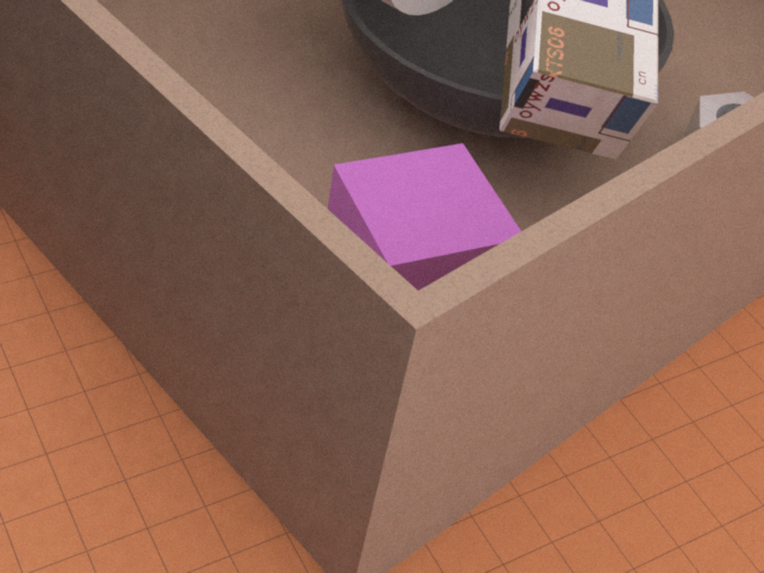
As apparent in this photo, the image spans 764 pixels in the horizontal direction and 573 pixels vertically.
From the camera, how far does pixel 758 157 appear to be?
0.330m

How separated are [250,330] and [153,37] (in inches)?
9.27

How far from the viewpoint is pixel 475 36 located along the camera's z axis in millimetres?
523

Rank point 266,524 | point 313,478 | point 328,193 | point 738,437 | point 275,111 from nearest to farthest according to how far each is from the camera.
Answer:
point 313,478 < point 266,524 < point 738,437 < point 328,193 < point 275,111

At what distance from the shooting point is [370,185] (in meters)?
0.376

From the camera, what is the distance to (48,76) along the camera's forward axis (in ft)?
1.096

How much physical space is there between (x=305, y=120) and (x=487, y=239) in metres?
0.135

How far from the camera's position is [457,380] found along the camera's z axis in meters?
0.278

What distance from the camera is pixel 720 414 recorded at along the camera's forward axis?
0.398m

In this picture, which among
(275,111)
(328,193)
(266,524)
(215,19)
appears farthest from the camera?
(215,19)

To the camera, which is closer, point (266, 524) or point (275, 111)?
point (266, 524)

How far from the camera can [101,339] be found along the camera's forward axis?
1.257ft

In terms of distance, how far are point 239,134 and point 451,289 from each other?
0.223ft

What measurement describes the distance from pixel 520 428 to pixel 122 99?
0.148 m

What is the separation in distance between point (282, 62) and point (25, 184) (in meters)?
0.147

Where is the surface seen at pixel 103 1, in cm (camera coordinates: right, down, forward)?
(-12.4, -12.7, 50.8)

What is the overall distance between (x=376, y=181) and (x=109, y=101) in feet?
0.330

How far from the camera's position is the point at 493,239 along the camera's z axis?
36.6 centimetres

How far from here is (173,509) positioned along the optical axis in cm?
34.3

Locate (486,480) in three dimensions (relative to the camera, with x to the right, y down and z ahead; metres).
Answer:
(0.032, 0.059, 0.347)

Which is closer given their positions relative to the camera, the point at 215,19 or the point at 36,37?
the point at 36,37

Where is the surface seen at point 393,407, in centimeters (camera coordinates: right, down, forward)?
(0.3, 2.8, 26.4)

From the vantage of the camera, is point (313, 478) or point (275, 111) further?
point (275, 111)
